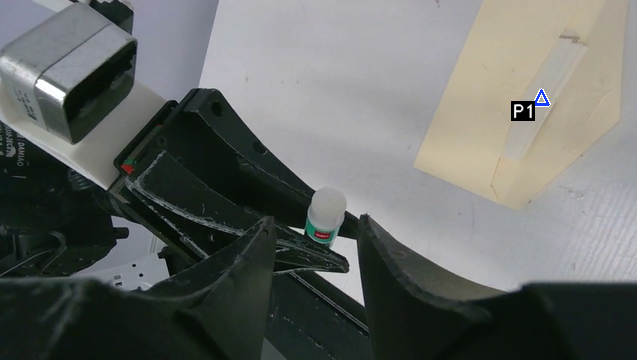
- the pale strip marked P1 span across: 3 cm
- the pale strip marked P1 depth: 33 cm
